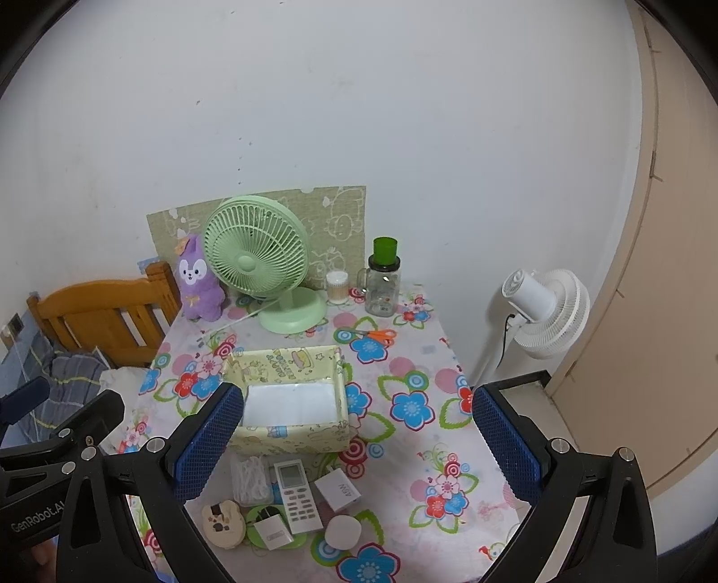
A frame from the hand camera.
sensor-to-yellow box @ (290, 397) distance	0.48m
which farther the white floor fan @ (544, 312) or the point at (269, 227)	the white floor fan @ (544, 312)
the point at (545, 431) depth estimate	1.07m
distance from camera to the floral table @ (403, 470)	0.37m
